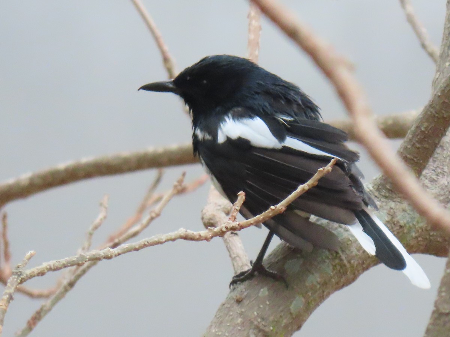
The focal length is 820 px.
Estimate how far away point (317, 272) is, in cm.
44.1
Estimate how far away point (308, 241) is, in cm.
43.8
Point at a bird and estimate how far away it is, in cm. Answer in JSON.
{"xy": [281, 160], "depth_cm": 45.6}
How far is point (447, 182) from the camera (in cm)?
48.5
